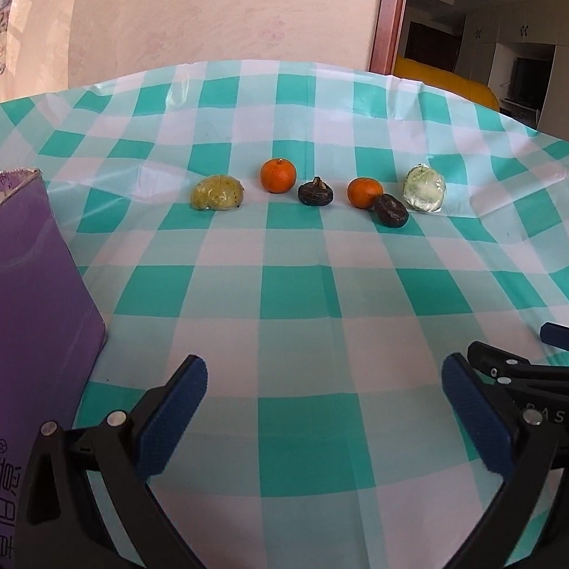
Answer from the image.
Sweeping your eyes across the image from right to left, which do you reach first, the orange at pixel x=278, y=172 or the plastic-wrapped halved apple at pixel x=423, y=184?
(A) the orange
(B) the plastic-wrapped halved apple
(B) the plastic-wrapped halved apple
If a tracker's offset is estimated x minus true x (rightward positive), and it put the estimate on the plastic-wrapped halved apple when the truth was the orange at pixel x=278, y=172, is the offset positive or negative?
(A) positive
(B) negative
(A) positive
